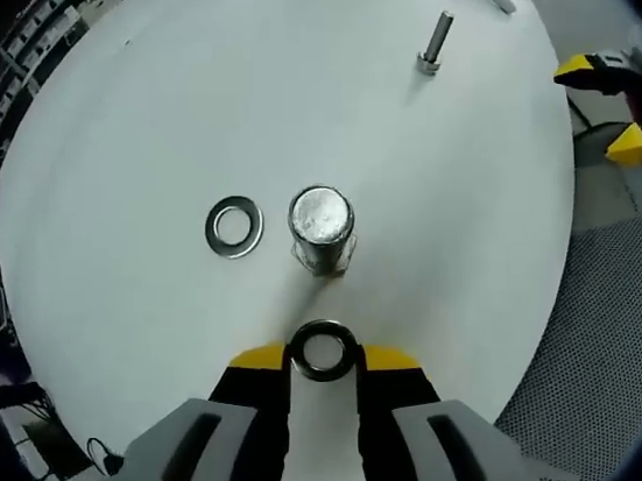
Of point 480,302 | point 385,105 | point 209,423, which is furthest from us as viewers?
point 385,105

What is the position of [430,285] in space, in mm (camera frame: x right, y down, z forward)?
(63, 26, 131)

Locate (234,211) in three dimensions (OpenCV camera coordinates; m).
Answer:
(-0.051, -0.017, 0.139)

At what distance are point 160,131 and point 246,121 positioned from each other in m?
0.077

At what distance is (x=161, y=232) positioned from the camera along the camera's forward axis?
0.454ft

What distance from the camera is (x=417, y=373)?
2.94 inches

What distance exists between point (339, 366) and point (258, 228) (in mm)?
90

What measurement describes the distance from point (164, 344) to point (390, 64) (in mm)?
265

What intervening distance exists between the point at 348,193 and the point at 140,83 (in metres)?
0.248

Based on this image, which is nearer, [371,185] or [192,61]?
[371,185]

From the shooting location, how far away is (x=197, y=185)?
0.143 metres

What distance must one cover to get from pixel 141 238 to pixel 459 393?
237 mm

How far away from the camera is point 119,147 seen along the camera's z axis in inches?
5.98

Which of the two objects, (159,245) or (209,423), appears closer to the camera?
(209,423)

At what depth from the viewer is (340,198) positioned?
0.068 meters

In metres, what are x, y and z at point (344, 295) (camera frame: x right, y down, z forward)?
(0.013, 0.030, 0.131)

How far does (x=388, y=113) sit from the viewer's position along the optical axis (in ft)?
0.489

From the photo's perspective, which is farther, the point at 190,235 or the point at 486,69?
the point at 486,69

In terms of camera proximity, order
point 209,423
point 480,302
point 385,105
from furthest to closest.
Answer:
point 385,105 > point 480,302 > point 209,423

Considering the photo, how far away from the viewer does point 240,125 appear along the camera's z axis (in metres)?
0.149

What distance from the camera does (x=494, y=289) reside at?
12.9 cm

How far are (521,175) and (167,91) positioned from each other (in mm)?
308

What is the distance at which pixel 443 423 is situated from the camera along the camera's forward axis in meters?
0.048
